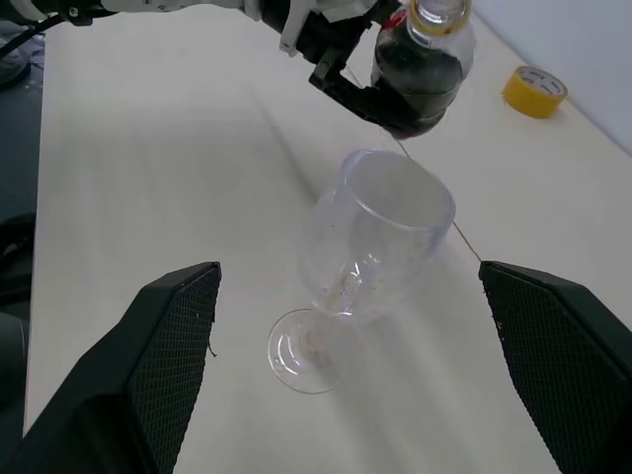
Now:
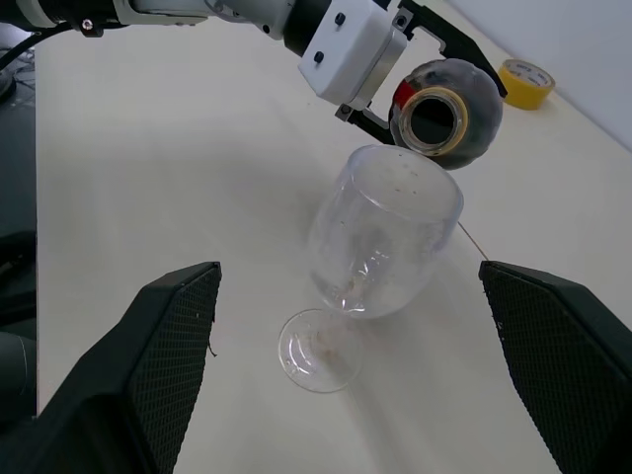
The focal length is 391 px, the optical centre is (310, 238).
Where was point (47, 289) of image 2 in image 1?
[41, 275]
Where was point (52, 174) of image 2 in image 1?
[53, 159]
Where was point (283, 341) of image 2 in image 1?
[273, 340]
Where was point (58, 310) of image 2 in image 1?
[50, 296]
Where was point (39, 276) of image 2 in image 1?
[34, 261]
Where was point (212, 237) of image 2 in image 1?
[209, 231]
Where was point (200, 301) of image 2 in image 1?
on the gripper
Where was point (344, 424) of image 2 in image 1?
[328, 426]
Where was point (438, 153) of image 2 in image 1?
moved
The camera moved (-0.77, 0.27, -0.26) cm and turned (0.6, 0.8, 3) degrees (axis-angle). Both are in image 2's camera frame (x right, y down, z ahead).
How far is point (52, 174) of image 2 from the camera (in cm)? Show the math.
Same point in image 1: (53, 159)
Lens distortion: small
With the camera's turn undone = (53, 159) rotated by (-0.6, -0.8, -3) degrees = (42, 176)
Disparity in x = 42 - 52 = -10 px
Pixels from centre = 42 - 310 = -268 px
Depth = (focal length * move right - pixels from centre * move ahead) / disparity = (391 * (-0.77) - (-268) * (-0.26)) / (-10) = (-301.07 - 69.68) / (-10) = -370.75 / (-10) = 37.1 cm
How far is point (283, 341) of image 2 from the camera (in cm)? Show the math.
Same point in image 1: (273, 340)
Lens distortion: small
With the camera's turn undone = (273, 340) rotated by (-0.6, -0.8, -3) degrees = (273, 346)
Disparity in x = 273 - 283 = -10 px
Pixels from centre = 273 - 310 = -37 px
Depth = (focal length * move right - pixels from centre * move ahead) / disparity = (391 * (-0.77) - (-37) * (-0.26)) / (-10) = (-301.07 - 9.62) / (-10) = -310.69 / (-10) = 31.1 cm
